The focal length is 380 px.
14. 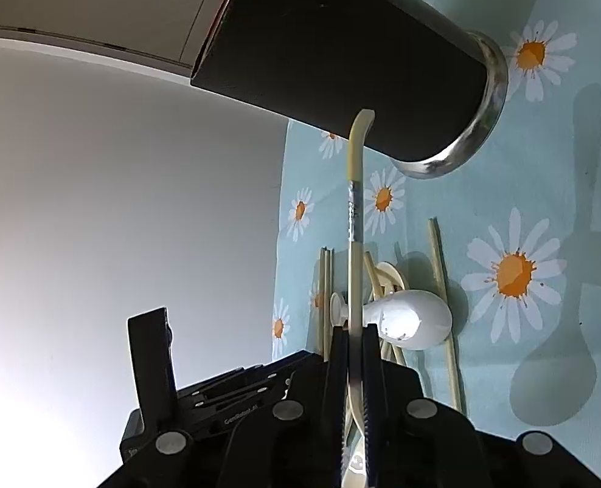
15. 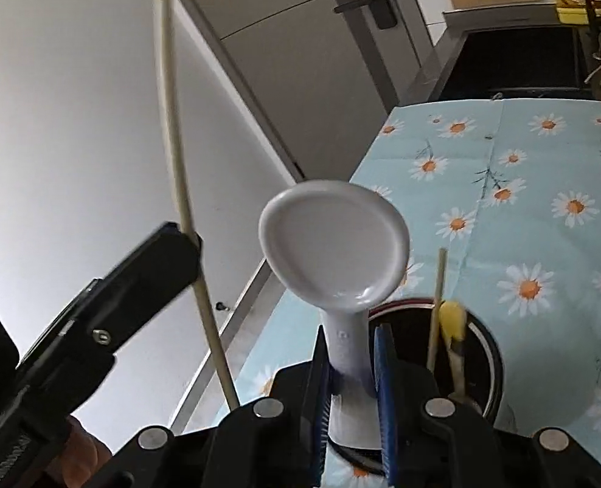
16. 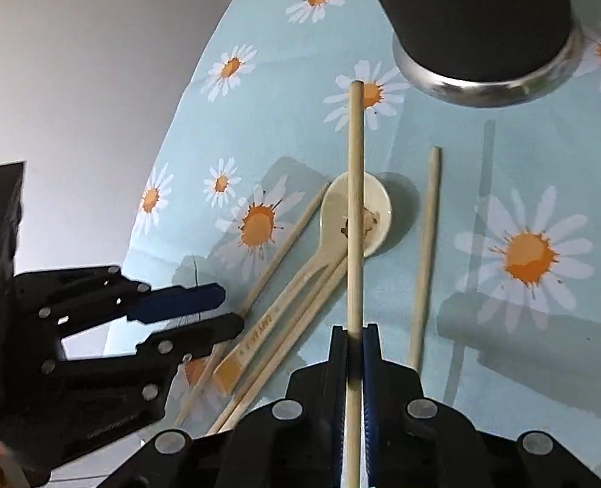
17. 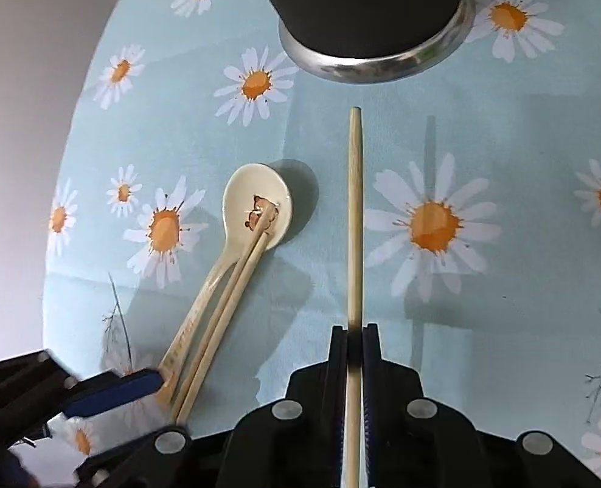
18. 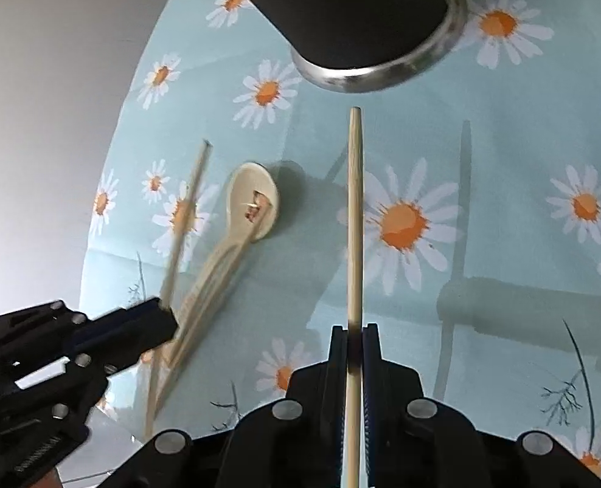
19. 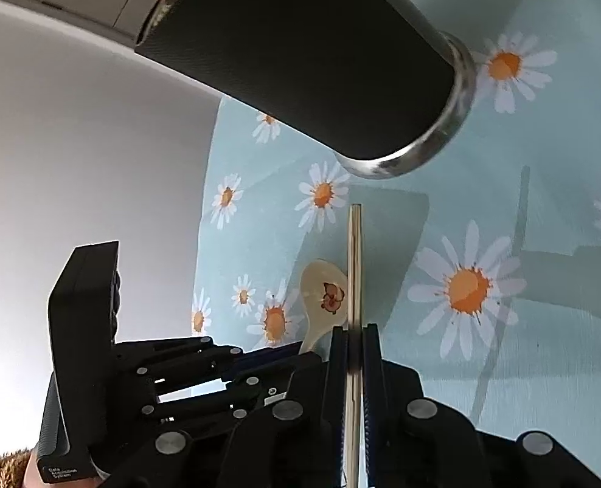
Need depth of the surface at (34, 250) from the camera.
1106 mm

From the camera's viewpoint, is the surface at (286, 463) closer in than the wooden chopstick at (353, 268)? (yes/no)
yes

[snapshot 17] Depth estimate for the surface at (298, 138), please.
194 mm

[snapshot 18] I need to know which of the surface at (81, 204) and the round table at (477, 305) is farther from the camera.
the surface at (81, 204)

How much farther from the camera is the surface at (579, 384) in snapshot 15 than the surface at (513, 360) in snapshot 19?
97 mm

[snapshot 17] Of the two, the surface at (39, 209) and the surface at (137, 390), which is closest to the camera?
the surface at (137, 390)

